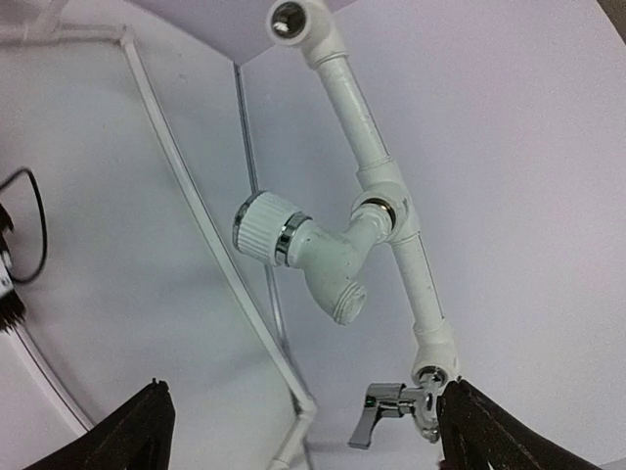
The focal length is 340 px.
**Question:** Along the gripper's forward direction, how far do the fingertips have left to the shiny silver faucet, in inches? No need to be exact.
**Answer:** about 4 inches

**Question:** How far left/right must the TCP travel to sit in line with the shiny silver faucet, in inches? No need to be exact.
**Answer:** 3 inches to the right

